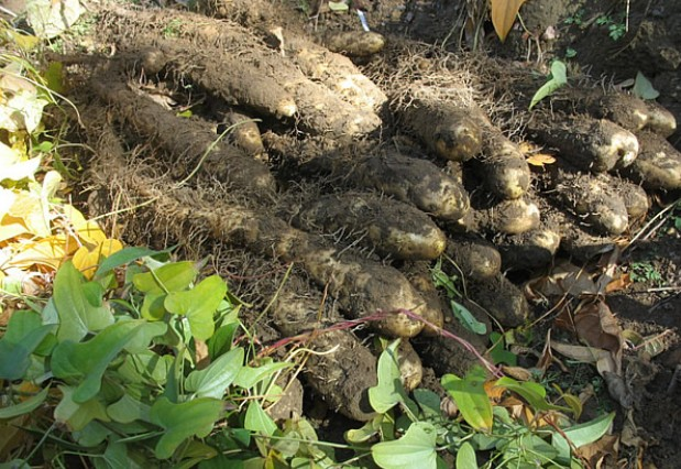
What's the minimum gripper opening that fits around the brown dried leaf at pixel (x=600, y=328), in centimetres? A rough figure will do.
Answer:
I'd say 5 cm.
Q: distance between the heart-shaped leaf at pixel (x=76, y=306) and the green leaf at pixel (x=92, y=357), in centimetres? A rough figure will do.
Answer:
It comes to 8 cm.
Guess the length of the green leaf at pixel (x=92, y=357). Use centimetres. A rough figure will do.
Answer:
It measures roughly 9 cm.
